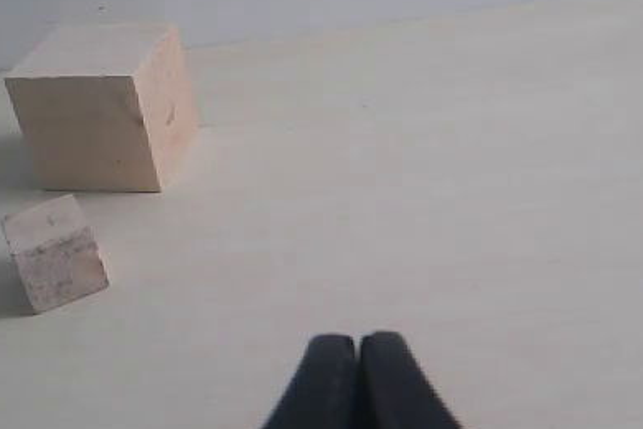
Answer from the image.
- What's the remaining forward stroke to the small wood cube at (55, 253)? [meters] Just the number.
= 0.253
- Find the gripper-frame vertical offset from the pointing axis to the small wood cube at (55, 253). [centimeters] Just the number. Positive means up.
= -10.1
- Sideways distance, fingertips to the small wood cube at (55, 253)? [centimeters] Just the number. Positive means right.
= -13.8
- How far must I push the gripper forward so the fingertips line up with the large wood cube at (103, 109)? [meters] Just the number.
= 0.340
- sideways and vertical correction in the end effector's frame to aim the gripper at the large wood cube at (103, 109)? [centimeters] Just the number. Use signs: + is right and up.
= (-13.4, -5.5)
